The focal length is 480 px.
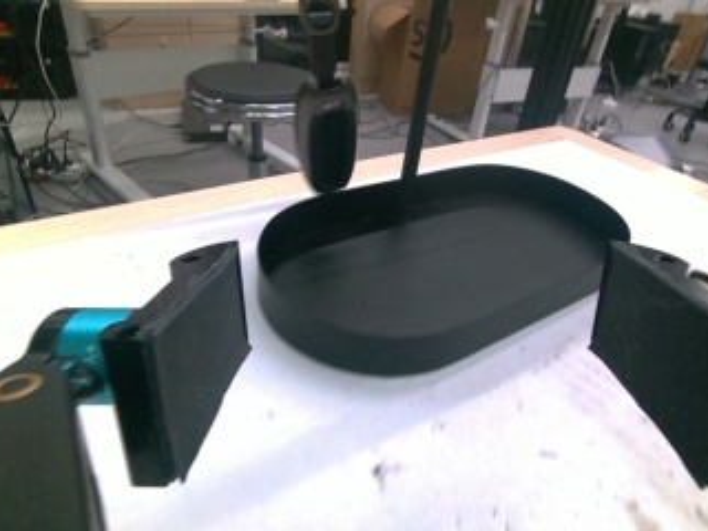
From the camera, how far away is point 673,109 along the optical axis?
138.54 inches

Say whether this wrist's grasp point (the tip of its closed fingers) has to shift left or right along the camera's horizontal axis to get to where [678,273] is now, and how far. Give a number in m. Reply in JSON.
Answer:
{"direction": "right", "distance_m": 0.043}

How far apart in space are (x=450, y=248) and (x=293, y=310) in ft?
0.52

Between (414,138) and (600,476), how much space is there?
0.798 ft

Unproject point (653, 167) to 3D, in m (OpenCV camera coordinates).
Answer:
(0.396, -0.130, 0.611)

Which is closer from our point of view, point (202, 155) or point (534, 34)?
point (202, 155)

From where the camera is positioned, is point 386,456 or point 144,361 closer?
point 144,361

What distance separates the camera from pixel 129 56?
1.56 metres

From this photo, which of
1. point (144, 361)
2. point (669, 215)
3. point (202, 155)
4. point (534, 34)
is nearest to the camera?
point (144, 361)

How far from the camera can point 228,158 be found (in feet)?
6.49

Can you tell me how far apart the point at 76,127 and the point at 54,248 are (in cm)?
205.4

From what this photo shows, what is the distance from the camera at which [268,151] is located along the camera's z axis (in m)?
1.89

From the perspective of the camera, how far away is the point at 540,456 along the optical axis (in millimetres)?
222

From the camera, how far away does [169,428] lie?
7.3cm

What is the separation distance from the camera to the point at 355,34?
2707 mm

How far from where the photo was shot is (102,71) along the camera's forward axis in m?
1.54

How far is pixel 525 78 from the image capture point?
2.24 m

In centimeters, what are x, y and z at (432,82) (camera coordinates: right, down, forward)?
(5.4, -12.4, 32.4)

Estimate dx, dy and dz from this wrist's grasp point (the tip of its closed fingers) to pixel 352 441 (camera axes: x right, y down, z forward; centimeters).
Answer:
(-1.6, 7.4, 11.0)

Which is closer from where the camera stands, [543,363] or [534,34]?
[543,363]

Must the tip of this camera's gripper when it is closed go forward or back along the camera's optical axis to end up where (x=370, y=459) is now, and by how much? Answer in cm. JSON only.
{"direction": "forward", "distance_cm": 10.3}

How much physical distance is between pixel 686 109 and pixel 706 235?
12.175ft

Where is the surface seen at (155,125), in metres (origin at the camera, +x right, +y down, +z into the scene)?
(-0.890, -0.634, 2.208)

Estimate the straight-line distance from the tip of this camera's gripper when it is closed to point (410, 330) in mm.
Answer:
176

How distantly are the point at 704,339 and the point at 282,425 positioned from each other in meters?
0.19

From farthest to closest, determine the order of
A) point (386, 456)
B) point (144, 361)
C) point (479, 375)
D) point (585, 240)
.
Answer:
point (585, 240), point (479, 375), point (386, 456), point (144, 361)

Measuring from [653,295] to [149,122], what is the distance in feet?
7.99
